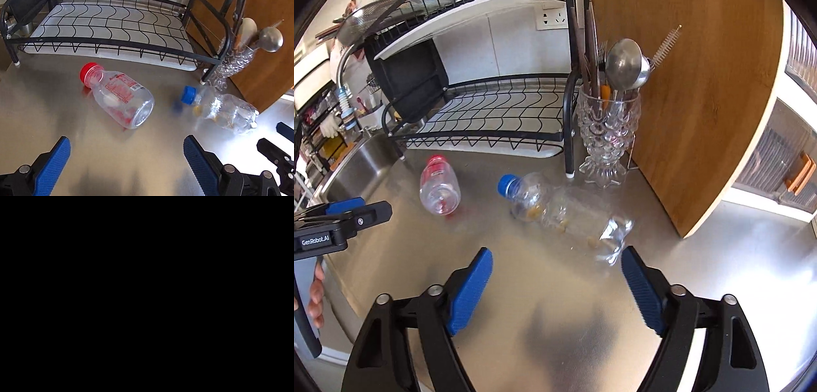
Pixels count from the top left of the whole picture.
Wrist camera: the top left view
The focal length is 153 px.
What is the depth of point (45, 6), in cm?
33.4
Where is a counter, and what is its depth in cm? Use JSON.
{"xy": [103, 183], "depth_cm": 17.5}
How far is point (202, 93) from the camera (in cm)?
22.9
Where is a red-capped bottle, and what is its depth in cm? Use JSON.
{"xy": [120, 98], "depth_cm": 18.4}
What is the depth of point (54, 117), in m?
0.216
